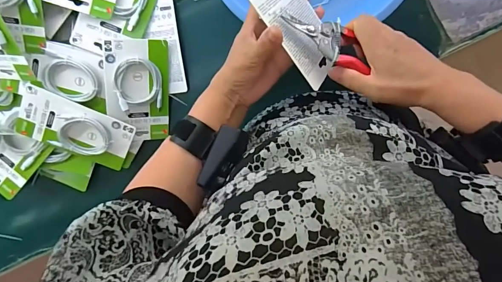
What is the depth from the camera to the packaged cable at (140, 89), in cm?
57.7
